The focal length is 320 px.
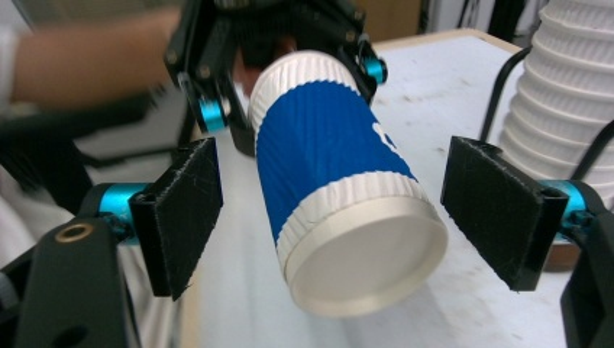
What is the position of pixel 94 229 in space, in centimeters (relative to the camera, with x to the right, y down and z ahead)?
(-4.3, 1.1, 6.4)

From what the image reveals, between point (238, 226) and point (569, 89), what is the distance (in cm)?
25.3

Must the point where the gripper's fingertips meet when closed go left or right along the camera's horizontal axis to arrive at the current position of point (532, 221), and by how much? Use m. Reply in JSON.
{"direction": "right", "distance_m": 0.037}

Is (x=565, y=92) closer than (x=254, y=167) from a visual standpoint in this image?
Yes

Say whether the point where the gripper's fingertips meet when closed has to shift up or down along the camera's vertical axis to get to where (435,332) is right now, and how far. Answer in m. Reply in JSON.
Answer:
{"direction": "down", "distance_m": 0.095}

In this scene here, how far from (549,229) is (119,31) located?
1.251 ft

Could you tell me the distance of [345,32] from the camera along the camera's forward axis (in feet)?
0.596

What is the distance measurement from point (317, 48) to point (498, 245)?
0.154 meters

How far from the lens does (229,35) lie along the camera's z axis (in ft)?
0.580

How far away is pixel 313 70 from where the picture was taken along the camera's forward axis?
143 mm

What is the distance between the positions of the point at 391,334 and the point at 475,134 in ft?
0.835

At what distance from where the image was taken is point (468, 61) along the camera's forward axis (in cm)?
50.9

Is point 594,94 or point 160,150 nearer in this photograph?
point 594,94

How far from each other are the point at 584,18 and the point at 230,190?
0.289 meters

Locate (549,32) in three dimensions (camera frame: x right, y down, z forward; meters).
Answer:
(0.133, -0.077, 0.172)

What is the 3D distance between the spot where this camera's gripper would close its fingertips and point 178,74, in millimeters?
113

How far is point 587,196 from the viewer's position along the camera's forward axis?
0.231ft

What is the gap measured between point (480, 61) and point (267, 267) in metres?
0.476

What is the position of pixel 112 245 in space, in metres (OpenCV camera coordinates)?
(-0.037, 0.014, 0.060)

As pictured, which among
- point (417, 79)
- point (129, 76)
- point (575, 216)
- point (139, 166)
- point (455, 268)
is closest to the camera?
point (575, 216)

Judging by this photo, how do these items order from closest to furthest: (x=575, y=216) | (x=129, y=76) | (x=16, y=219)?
(x=575, y=216)
(x=16, y=219)
(x=129, y=76)

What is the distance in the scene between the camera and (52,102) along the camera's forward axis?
0.348m

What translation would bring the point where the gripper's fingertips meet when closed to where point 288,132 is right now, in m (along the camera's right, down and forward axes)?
(-0.016, -0.022, 0.009)

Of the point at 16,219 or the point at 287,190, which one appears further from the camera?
the point at 16,219

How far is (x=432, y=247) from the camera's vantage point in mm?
105

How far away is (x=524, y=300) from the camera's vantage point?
0.209 m

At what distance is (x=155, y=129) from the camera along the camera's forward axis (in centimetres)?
149.4
